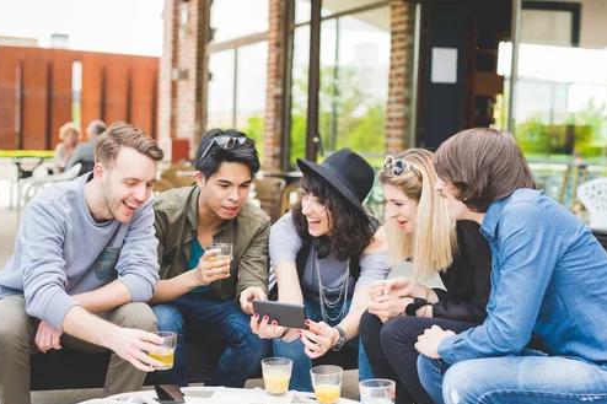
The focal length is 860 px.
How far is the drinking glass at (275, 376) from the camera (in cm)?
239.6
